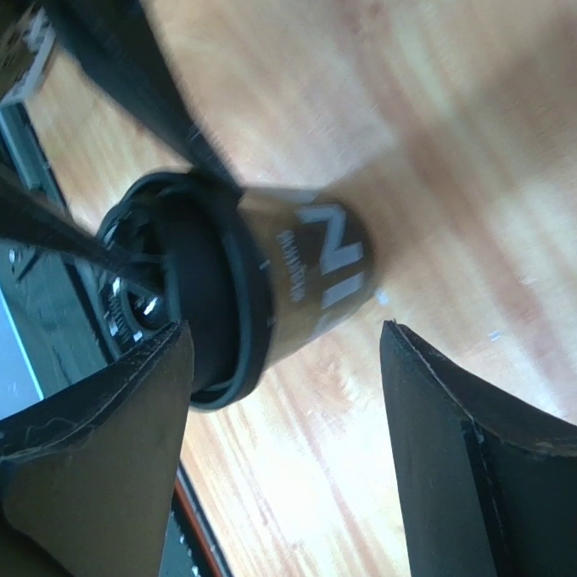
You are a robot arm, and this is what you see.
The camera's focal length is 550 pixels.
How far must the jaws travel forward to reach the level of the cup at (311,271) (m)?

Close to 0.044 meters.

